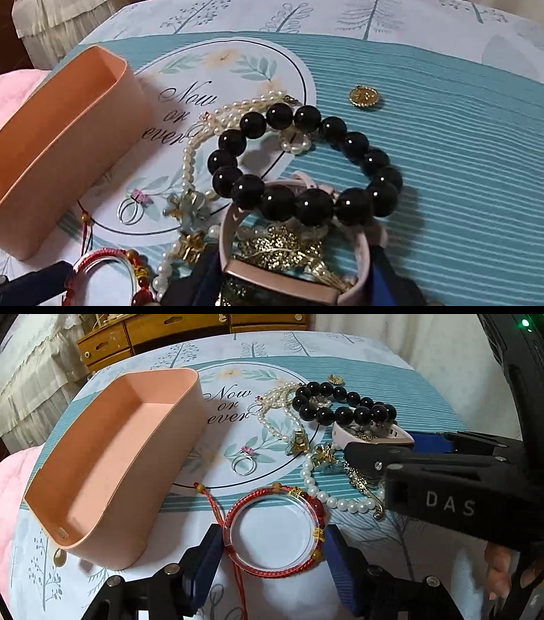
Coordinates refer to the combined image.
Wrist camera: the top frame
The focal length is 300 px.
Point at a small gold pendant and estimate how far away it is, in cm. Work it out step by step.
Location: (364, 95)
Endpoints: (348, 93), (380, 101)
Span in the image = √((380 - 348)² + (101 - 93)²) = 33 px
Real span ≈ 2.0 cm
Depth = focal length · real span / span in the image = 300 · 2.0 / 33 = 18.2 cm
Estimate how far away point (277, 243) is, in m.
0.13
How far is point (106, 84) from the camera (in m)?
0.25
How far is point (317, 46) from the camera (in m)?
0.23
